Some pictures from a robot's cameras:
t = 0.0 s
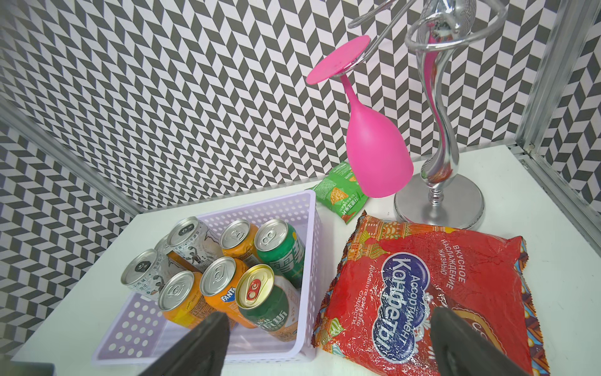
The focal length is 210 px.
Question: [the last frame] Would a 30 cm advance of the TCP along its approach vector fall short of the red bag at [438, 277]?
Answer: nope

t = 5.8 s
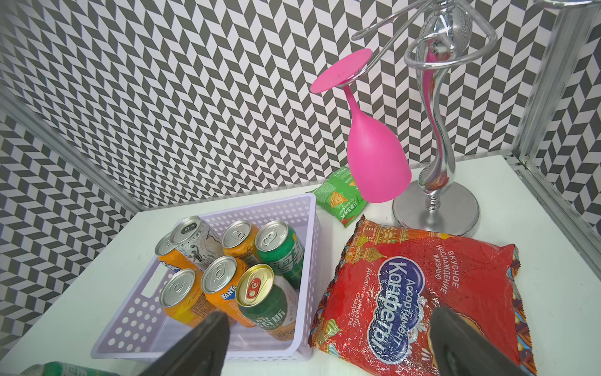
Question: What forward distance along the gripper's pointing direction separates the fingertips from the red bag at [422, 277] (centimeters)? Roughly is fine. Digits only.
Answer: 15

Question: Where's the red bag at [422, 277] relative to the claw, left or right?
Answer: right

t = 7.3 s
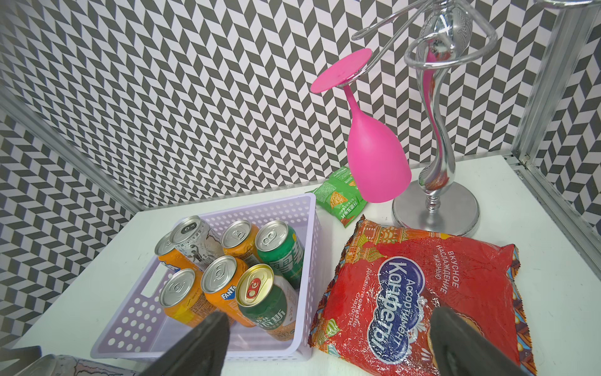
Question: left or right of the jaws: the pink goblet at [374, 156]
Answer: right

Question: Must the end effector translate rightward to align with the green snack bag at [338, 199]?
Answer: yep

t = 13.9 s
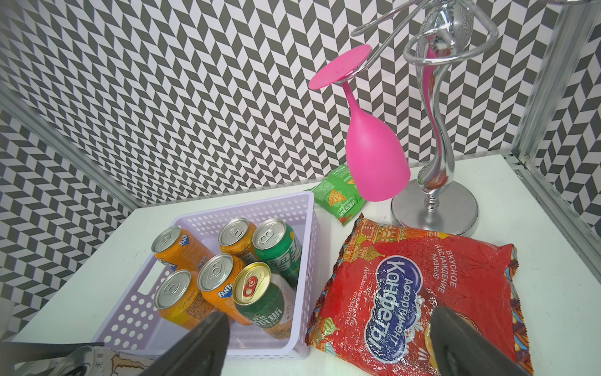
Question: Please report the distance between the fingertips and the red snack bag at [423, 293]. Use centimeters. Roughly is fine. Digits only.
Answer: 23

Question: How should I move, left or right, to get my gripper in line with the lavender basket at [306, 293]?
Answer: left

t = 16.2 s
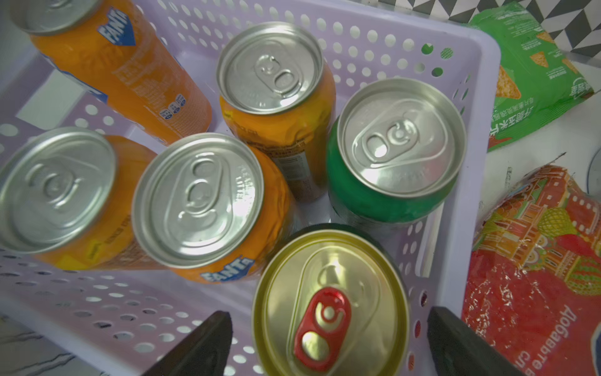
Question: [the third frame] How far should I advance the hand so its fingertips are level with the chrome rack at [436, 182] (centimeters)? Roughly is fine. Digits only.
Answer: 25

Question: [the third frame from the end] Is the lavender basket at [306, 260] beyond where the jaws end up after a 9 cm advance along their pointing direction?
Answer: yep

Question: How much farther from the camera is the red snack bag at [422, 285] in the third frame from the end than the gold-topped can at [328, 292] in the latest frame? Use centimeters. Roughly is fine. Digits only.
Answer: 20

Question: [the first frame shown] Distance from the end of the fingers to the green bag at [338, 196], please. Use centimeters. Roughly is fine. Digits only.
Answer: 36

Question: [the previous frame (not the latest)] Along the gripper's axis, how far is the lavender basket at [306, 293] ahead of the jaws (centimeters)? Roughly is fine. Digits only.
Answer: 15

